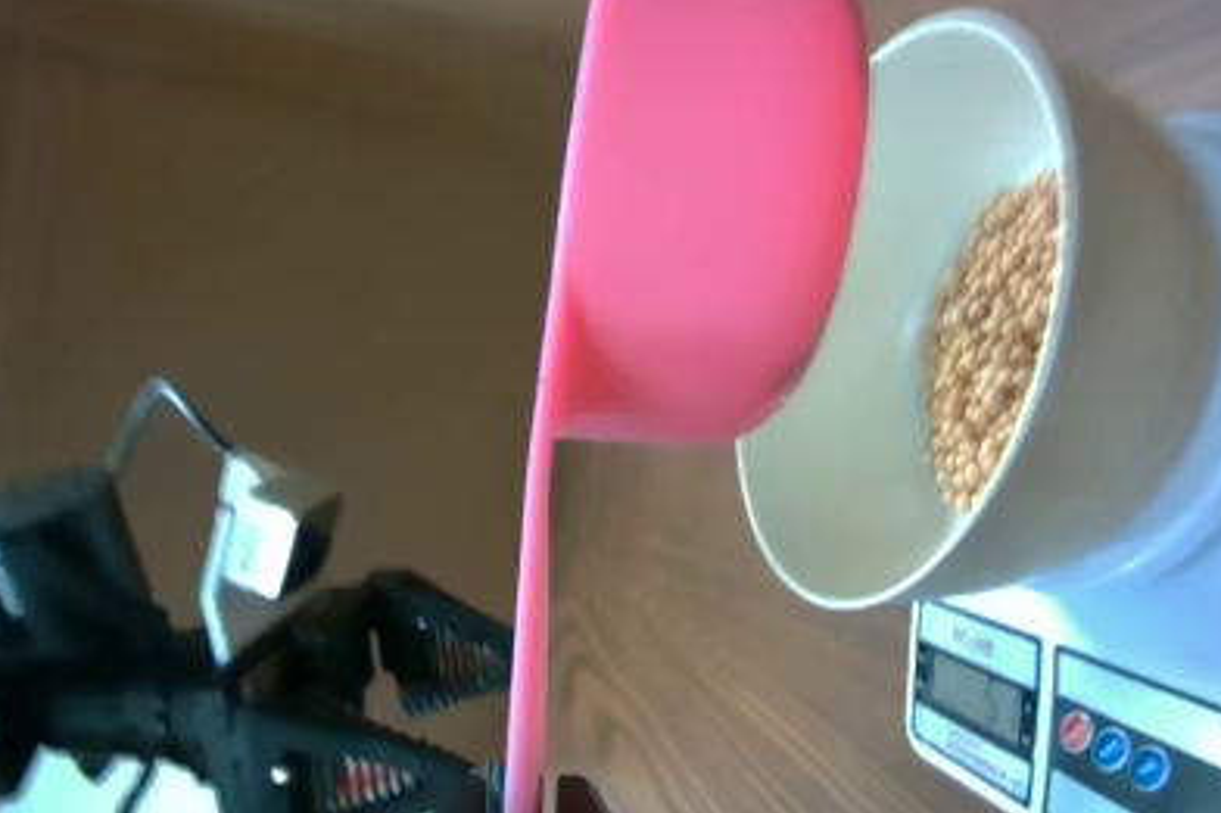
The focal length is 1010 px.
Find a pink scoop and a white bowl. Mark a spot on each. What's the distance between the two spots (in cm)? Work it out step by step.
Pink scoop: at (717, 116), depth ≈ 11.3 cm
White bowl: at (988, 116), depth ≈ 30.2 cm
Gap in the image plane ≈ 13.4 cm
Depth gap = 30.2 - 11.3 = 18.9 cm
Straight-line distance = √(gap in the image plane² + depth gap²) = √(13.4² + 18.9²) = 23.2 cm
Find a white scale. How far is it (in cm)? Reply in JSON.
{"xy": [1119, 677], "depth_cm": 28.3}
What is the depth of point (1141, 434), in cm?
23.3
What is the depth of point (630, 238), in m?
0.114
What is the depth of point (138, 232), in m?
0.991
